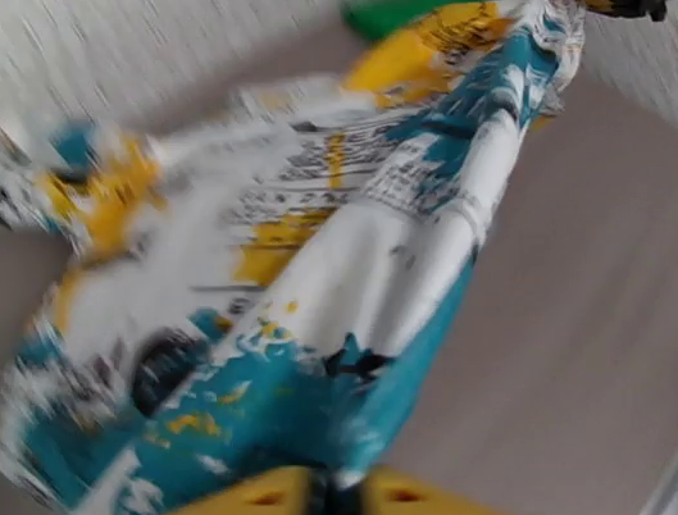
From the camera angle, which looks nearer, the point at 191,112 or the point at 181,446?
the point at 181,446

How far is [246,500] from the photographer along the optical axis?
7.6 cm

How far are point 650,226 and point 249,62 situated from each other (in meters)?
0.575

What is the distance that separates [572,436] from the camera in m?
0.397

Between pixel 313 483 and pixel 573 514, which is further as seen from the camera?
pixel 573 514

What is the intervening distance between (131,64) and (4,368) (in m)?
0.401

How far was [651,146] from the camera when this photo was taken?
24.06 inches

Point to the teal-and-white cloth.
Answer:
[337,238]

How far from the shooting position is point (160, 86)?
2.193ft

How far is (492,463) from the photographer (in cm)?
38.8

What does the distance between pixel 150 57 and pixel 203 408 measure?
0.628m

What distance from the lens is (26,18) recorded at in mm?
469

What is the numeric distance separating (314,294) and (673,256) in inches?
20.99

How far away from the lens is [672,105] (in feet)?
2.128

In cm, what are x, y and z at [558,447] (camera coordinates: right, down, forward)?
(18.0, 15.6, 39.2)

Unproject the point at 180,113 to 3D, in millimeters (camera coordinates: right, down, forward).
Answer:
(-204, -185, 658)

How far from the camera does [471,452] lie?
395mm

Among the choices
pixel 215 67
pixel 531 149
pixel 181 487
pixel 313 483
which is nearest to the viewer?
pixel 313 483
